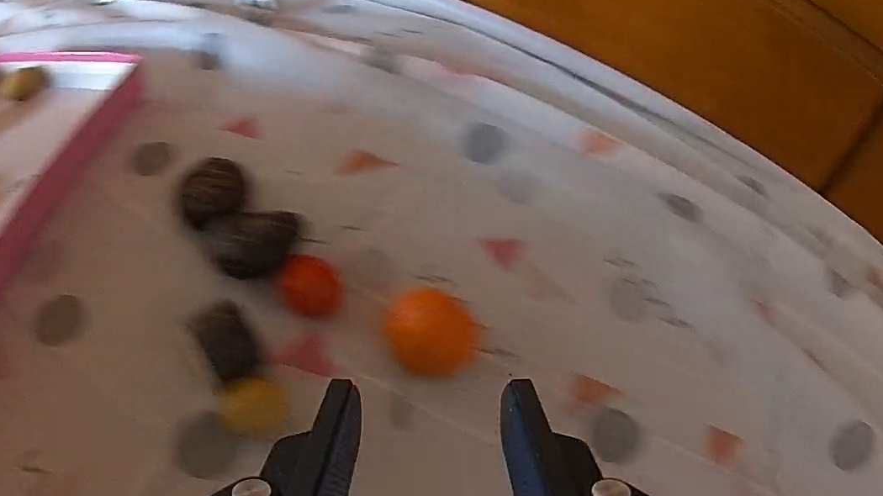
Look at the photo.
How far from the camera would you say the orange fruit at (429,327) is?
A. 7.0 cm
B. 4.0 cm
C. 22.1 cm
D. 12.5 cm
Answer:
C.
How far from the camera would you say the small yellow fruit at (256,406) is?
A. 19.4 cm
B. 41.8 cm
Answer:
A.
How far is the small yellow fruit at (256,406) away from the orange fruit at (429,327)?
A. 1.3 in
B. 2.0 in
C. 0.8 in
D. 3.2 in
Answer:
D.
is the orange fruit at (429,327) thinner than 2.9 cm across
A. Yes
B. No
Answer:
B.
